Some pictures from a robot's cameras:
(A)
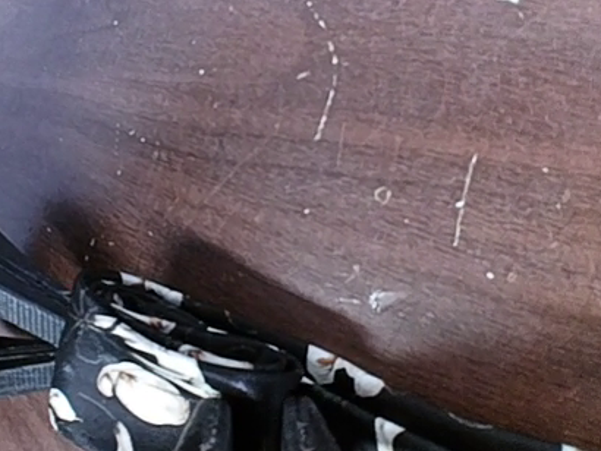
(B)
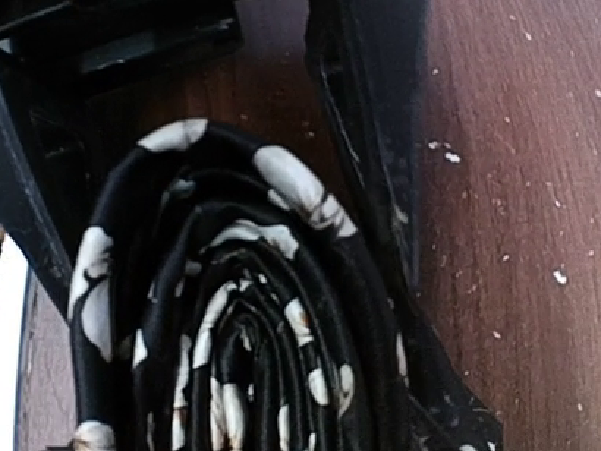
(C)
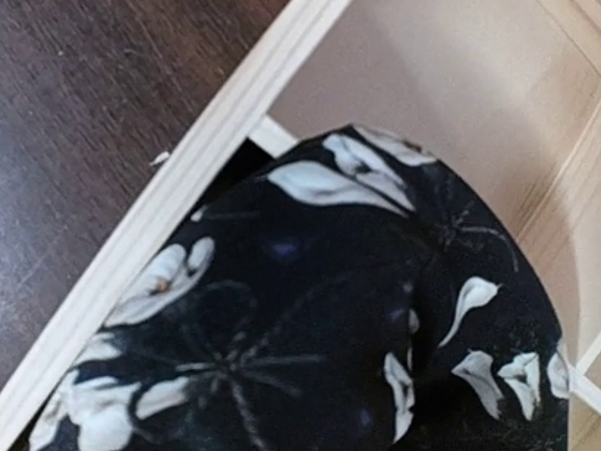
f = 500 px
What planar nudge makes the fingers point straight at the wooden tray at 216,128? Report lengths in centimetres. 0.6 left, then 6.2 up
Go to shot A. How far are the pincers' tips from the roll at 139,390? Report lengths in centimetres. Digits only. 2.6
